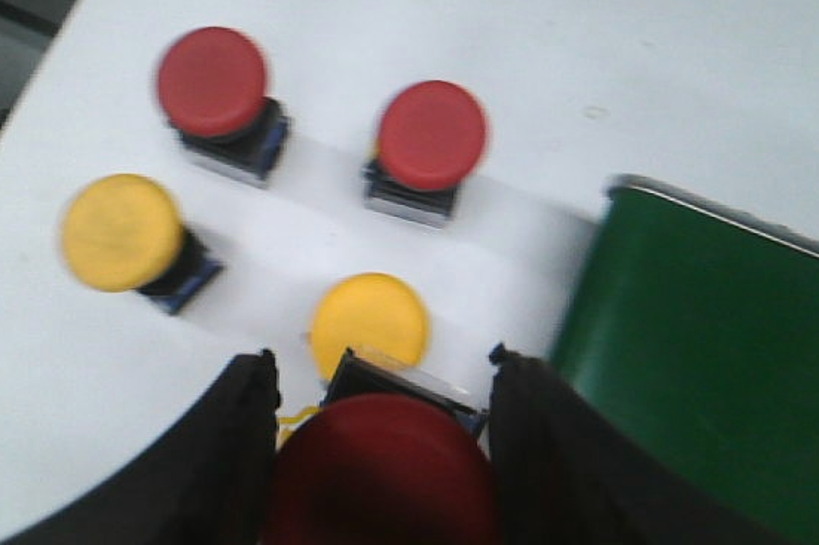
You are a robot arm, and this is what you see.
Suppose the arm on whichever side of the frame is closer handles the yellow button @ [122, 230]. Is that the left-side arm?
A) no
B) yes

B

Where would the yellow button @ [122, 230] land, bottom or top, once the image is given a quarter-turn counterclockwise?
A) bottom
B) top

A

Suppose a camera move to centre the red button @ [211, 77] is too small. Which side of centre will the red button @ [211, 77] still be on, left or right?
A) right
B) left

B

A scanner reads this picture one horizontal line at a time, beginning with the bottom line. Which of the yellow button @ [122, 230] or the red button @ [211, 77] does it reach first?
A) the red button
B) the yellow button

B

